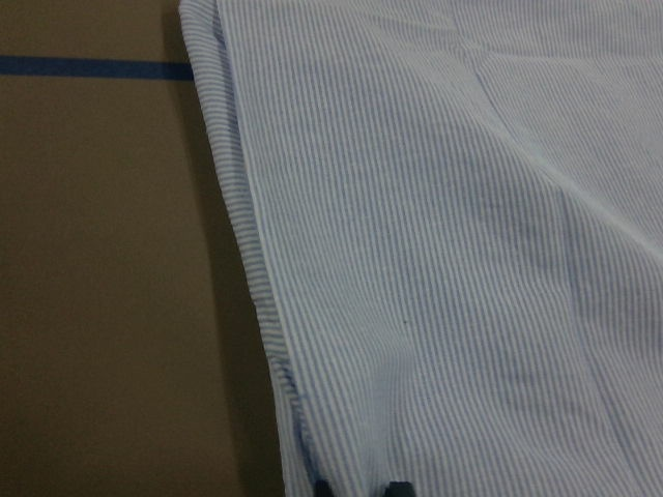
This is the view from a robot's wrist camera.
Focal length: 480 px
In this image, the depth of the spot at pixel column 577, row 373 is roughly 18 cm.
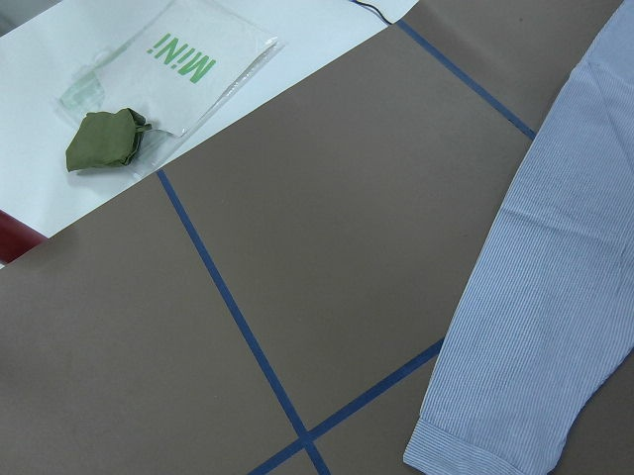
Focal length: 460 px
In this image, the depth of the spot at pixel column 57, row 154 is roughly 82 cm.
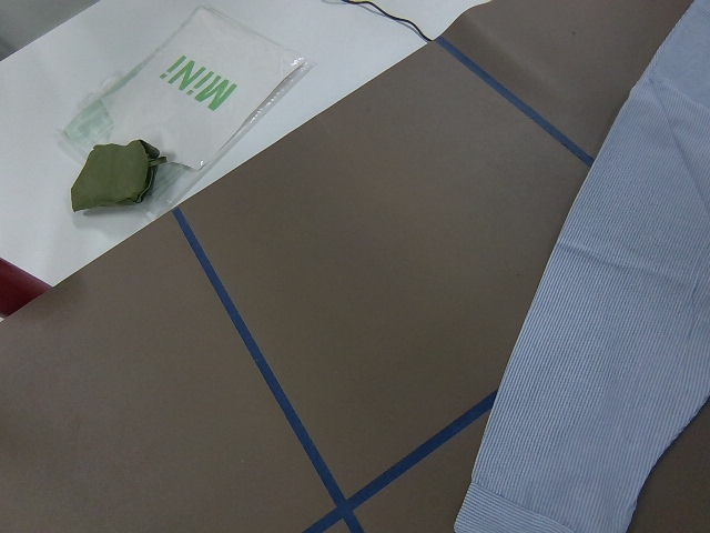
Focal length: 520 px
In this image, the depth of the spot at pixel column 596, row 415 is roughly 43 cm.
